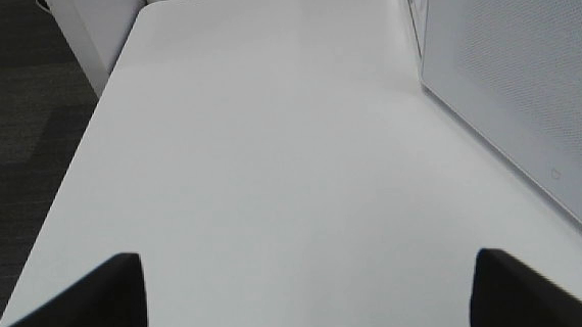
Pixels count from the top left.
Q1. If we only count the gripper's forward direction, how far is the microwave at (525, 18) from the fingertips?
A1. 27.0 cm or so.

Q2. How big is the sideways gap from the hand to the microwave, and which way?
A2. Something like 15.9 cm to the right.

